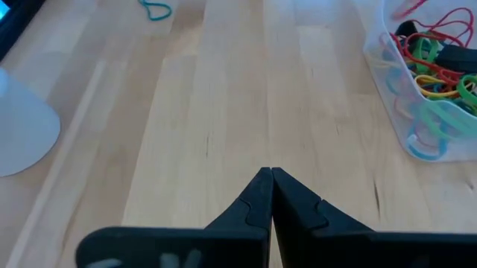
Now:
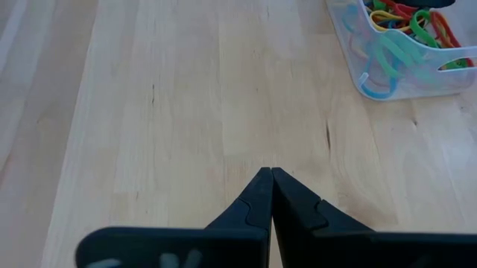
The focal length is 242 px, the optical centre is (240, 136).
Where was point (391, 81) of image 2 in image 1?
[440, 142]
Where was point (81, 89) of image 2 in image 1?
[145, 138]
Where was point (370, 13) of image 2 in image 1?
[414, 77]
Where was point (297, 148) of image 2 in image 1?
[345, 206]
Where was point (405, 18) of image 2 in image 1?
[451, 83]
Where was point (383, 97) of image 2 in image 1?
[432, 158]
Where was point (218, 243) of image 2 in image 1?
on the gripper
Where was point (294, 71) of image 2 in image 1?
[340, 129]
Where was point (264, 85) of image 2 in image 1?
[310, 141]
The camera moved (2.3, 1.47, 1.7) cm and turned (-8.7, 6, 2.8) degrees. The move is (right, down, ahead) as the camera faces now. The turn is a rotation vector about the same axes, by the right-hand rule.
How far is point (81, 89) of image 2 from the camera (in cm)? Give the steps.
In image 1: (145, 138)
Lens distortion: small
With the camera's turn undone = (145, 138) rotated by (8.7, -6, -2.8) degrees = (113, 106)
Disparity in x = 113 - 81 = 32 px
Pixels from centre = 113 - 240 = -127 px
Depth = (focal length · move right - pixels from centre · move ahead) / disparity = (242 · 2.3 - (-127) · 1.7) / 32 = (556.6 - (-215.9)) / 32 = 772.5 / 32 = 24.1 cm
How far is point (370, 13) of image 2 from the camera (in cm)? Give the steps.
In image 1: (414, 77)
Lens distortion: small
With the camera's turn undone = (414, 77) rotated by (8.7, -6, -2.8) degrees = (382, 34)
Disparity in y = 34 - 13 = 21 px
Pixels from centre = 34 - 136 = -102 px
Depth = (focal length · move down - pixels from centre · move ahead) / disparity = (242 · 1.47 - (-102) · 1.7) / 21 = (355.74 - (-173.4)) / 21 = 529.14 / 21 = 25.2 cm
